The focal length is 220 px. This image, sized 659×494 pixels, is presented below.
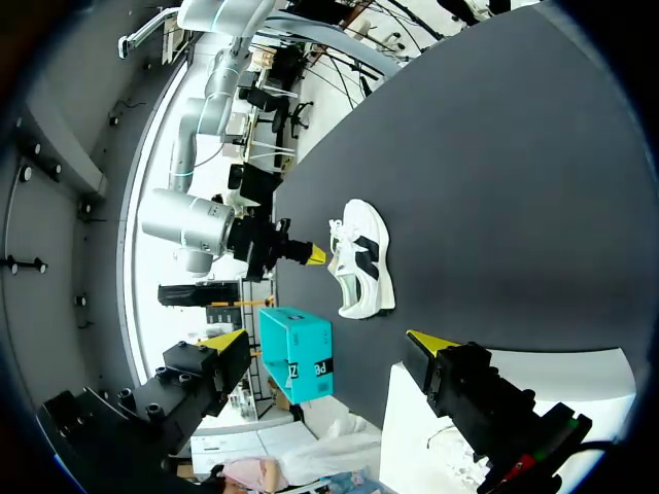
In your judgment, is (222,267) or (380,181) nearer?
(380,181)

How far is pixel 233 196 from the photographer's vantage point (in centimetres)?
228.5

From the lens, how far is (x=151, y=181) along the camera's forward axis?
8.496ft

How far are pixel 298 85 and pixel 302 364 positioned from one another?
182.00 inches

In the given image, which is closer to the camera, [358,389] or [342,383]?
[358,389]

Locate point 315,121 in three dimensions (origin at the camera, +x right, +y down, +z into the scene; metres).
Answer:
(-0.160, -1.782, 2.585)

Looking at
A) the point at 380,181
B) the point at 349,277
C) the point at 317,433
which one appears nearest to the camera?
the point at 349,277

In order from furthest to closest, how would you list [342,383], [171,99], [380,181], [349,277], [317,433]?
[171,99] → [317,433] → [342,383] → [380,181] → [349,277]

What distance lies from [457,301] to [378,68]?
1621 millimetres

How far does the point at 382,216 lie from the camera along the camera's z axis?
0.508 m

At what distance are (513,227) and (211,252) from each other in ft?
1.670

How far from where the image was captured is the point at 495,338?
0.841ft

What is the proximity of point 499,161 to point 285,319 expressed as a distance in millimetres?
761

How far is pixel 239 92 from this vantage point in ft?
8.187

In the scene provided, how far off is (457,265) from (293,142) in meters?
3.503

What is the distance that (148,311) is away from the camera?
2464 mm

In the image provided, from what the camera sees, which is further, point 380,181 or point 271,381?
point 271,381

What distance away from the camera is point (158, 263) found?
2640mm

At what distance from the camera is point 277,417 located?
273.2cm

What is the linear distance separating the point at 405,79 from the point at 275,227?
507 millimetres

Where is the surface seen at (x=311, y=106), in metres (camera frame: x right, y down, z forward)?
(-0.238, -2.201, 2.741)

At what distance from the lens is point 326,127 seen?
2316 millimetres

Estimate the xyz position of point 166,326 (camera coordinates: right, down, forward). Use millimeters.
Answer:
(-2527, 1166, 2581)
